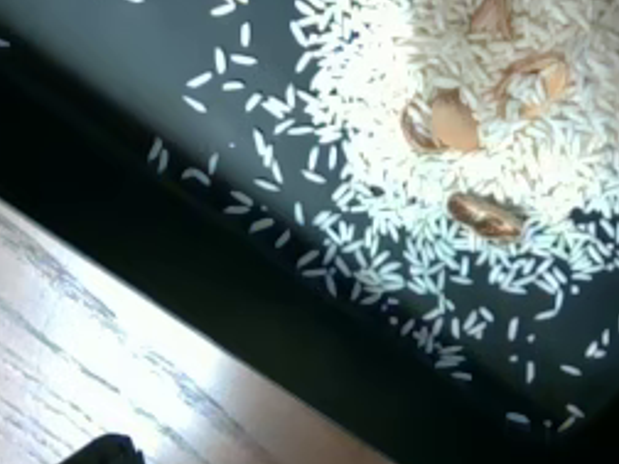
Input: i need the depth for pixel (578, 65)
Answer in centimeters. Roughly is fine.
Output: 19 centimeters
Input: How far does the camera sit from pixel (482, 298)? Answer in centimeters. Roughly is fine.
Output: 22 centimeters
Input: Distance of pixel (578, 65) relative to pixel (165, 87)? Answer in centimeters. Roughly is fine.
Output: 10 centimeters
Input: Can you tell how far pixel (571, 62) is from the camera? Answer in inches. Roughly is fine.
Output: 8 inches
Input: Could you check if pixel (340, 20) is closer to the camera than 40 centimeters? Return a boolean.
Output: true
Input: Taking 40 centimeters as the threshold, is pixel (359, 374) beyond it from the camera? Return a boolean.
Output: false
